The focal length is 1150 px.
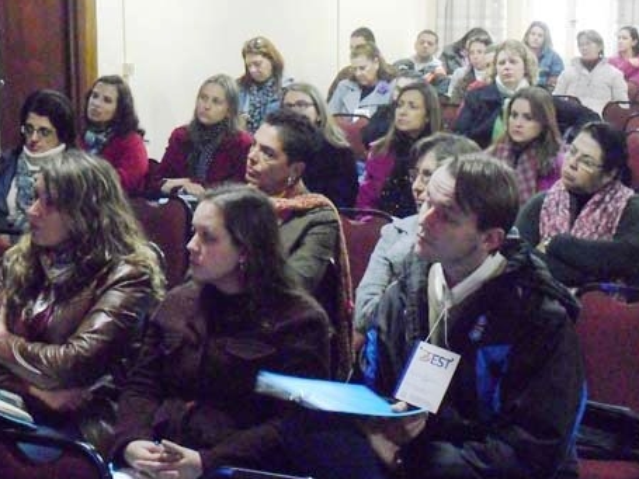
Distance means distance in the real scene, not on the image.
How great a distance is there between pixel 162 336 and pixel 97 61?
4.87 metres

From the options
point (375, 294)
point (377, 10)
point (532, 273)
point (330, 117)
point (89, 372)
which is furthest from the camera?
point (377, 10)

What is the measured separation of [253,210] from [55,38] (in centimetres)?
476

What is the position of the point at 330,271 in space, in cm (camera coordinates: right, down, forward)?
(3, 9, 324)

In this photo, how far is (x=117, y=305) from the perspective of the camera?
2.74 meters

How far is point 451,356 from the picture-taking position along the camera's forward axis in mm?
2188

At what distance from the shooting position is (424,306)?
233cm

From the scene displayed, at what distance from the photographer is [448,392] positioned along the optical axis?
2226mm

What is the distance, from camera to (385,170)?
495cm

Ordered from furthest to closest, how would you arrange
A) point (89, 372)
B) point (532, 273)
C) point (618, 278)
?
point (618, 278)
point (89, 372)
point (532, 273)

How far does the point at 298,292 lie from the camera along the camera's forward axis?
2469mm

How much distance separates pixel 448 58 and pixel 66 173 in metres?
7.94

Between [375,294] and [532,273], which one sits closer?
[532,273]

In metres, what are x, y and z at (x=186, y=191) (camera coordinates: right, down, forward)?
(-0.59, -0.21, 5.07)

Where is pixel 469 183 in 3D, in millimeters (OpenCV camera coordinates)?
(292, -109, 2230)

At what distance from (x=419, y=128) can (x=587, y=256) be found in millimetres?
1284

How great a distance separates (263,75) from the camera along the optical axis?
6690 millimetres

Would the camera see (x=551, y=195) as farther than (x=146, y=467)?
Yes

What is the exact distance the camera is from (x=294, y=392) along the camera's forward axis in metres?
2.14

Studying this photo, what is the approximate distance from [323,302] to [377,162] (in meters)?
1.87

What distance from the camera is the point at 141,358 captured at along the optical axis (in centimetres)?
252

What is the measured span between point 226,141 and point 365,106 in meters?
2.90

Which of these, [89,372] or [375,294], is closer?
[89,372]
